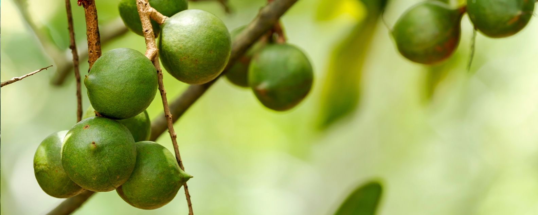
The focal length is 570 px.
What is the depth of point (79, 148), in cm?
22.6
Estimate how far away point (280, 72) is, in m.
0.334
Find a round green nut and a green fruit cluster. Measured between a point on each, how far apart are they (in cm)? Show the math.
Round green nut: pixel (98, 154), depth ~ 22.6 cm
Green fruit cluster: pixel (112, 140), depth ~ 22.7 cm
Difference in the image plane ~ 0.8 cm
Depth difference = 22.7 - 22.6 = 0.1 cm
Straight-line distance = sqrt(difference in the image plane**2 + depth difference**2) = sqrt(0.8**2 + 0.1**2) = 0.8 cm
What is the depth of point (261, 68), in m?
0.336
